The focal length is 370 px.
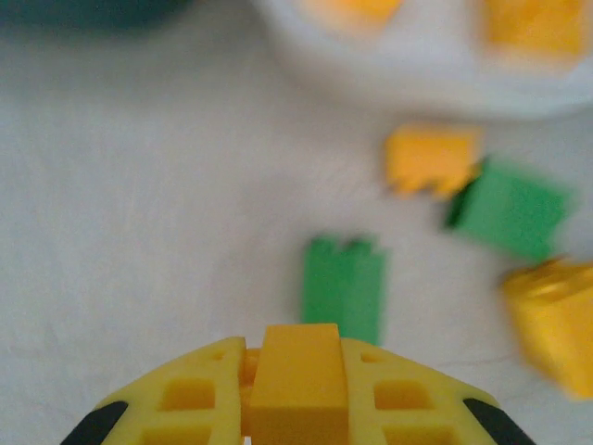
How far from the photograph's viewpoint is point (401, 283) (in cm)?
15.6

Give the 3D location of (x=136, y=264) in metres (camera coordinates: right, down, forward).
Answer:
(-0.064, 0.017, 0.150)

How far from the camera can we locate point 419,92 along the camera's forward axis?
0.152 meters

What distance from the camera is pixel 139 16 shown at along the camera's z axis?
0.144 m

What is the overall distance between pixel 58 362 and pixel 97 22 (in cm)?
14.1

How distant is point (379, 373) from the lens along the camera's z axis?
71 mm

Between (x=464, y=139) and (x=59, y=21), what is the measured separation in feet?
0.546

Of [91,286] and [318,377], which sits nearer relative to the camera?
[318,377]

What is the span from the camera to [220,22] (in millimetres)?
147

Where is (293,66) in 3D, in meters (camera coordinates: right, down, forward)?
(0.001, -0.065, 0.149)

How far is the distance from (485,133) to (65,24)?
17.8 centimetres

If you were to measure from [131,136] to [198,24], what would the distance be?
5.3cm

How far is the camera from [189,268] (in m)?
0.151

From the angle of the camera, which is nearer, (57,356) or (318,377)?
(318,377)

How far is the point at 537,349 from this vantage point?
14.2cm

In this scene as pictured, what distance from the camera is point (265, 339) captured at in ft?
0.275
